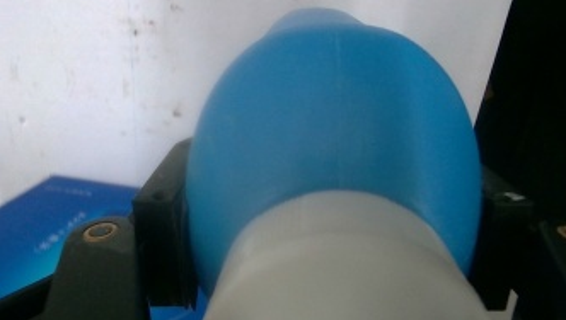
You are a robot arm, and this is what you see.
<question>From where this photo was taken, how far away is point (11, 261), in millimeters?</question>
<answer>Close to 250 mm.</answer>
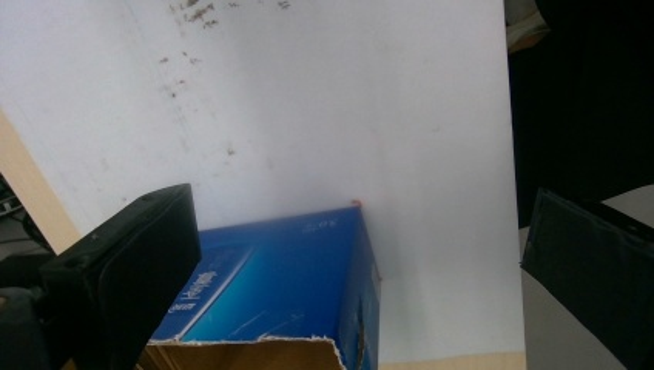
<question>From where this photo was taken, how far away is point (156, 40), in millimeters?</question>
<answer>Close to 304 mm.</answer>
